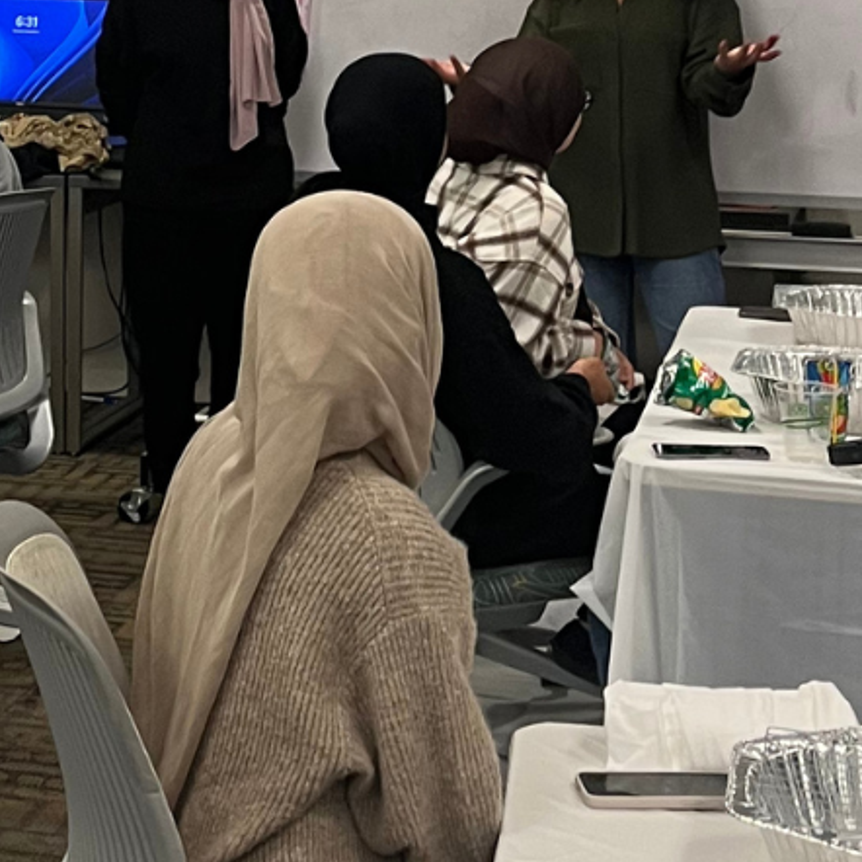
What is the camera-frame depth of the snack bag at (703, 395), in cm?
357.8
